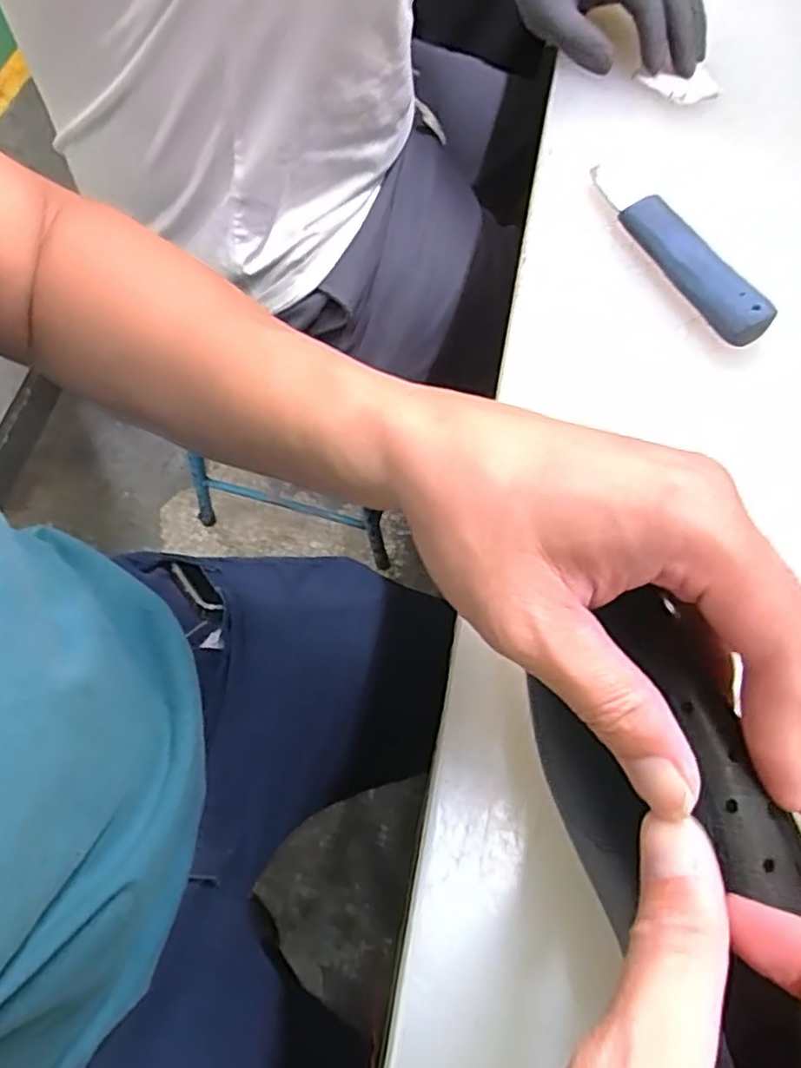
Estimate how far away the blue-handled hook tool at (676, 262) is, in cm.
41.3
